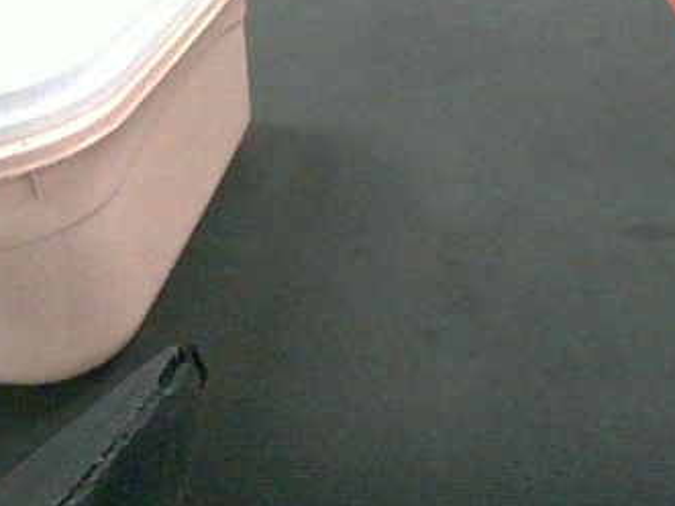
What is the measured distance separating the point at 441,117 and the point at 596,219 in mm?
177

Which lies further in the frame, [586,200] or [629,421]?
[586,200]

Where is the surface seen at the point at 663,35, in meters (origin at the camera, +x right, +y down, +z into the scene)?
(0.314, -0.210, 0.744)

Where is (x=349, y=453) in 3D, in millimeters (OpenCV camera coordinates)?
(6, 90, 377)

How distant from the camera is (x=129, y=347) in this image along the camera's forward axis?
1.433 ft

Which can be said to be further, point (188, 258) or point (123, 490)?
point (188, 258)

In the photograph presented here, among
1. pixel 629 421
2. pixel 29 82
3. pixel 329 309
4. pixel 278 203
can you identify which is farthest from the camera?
pixel 278 203

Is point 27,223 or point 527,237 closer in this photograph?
point 27,223

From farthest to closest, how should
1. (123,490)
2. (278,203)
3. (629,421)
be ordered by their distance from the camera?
(278,203) → (629,421) → (123,490)

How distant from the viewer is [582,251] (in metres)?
0.474

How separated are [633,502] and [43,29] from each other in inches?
12.70

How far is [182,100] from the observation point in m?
0.438

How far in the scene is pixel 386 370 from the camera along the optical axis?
0.410m

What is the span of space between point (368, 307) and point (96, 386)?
0.457ft

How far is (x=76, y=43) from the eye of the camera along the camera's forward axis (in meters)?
0.342

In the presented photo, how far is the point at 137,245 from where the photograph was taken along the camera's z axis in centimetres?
40.4

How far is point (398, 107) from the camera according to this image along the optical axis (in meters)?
0.650

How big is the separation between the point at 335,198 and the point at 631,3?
0.480m

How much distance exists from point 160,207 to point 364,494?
177mm

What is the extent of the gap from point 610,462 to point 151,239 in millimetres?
243

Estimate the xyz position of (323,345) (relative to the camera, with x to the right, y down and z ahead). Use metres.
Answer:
(-0.007, 0.047, 0.427)

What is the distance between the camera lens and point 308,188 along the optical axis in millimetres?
553

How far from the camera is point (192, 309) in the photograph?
1.506 feet
